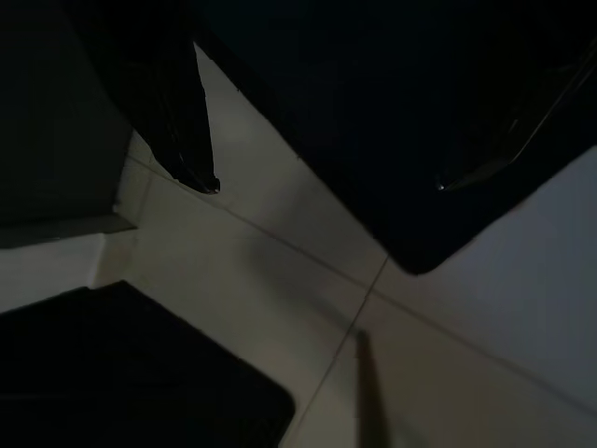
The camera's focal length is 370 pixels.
### Tell me the distance between the camera and the surface at (247, 238). Report lengths in centimetres.
89.8

### Say which is nearer to the lens: the surface at (169, 129) or the surface at (242, 346).
surface at (169, 129)

### closer one? the surface at (120, 189) / the surface at (511, 137)
surface at (511, 137)

### Has the surface at (203, 251) got more than 200 cm of space between it and the camera?
nope

